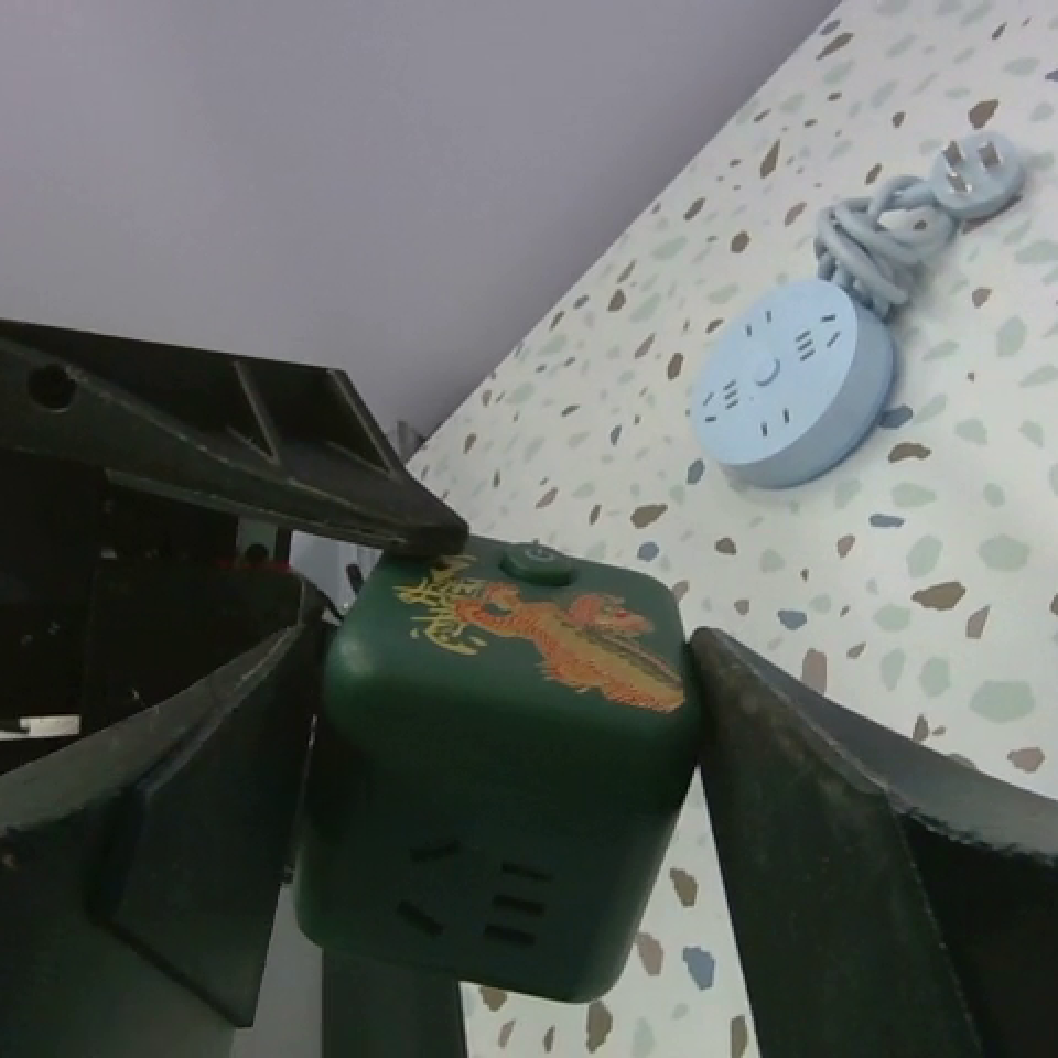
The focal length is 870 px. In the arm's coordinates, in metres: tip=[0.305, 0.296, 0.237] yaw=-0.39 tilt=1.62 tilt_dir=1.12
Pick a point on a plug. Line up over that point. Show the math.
Plug: pixel (977, 175)
Where the gripper would land: (1045, 952)
Gap right in the image ≈ 0.116 m (measured in the arm's xy plane; from this camera angle, the point appears left of the landing spot)
Gap up in the image ≈ 0.308 m
Image right, in the arm's axes = (cos(yaw), sin(yaw)) = (cos(-0.39), sin(-0.39)) = (0.925, -0.380)
Image up, in the arm's axes = (-sin(yaw), cos(yaw)) = (0.380, 0.925)
Move = gap right × image right + gap up × image up = 0.116 × (0.925, -0.380) + 0.308 × (0.380, 0.925) = (0.224, 0.241) m
Target = tip + move = (0.305, 0.296) + (0.224, 0.241) = (0.529, 0.537) m
Length of the move = √(0.224² + 0.241²) = 0.329 m
Lined up before the move (within 0.02 m)? 0.329 ≥ 0.02, so no
